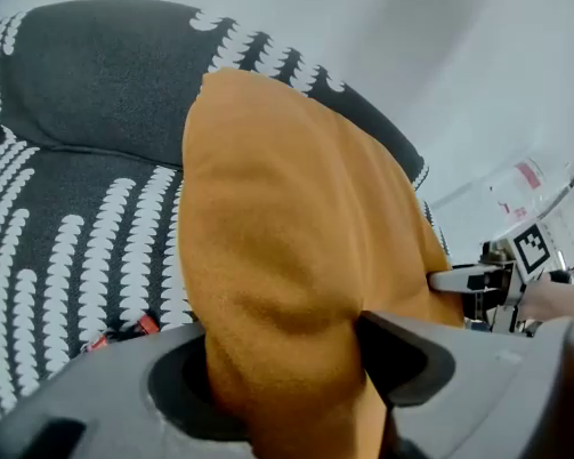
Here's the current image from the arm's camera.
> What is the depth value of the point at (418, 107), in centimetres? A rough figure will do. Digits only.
35
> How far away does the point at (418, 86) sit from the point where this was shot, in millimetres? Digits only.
294
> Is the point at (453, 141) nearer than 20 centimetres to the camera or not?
no
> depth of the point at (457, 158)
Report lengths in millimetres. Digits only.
499
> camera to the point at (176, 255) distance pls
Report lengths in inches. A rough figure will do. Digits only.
10
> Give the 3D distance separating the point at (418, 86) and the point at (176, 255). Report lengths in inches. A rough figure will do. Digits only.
26
